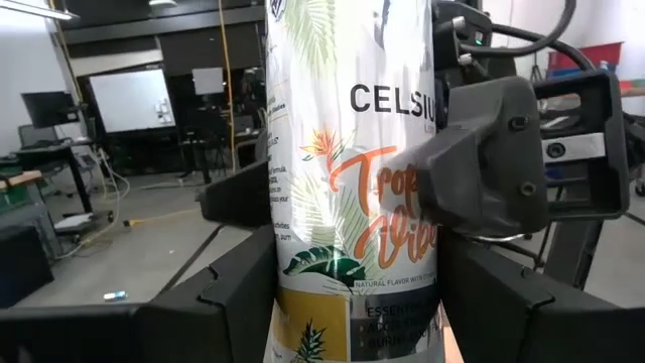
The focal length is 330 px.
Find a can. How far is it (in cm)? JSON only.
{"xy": [350, 72], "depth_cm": 8.2}
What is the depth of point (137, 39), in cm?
380.9
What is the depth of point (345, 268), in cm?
8.0
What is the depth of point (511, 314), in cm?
6.4
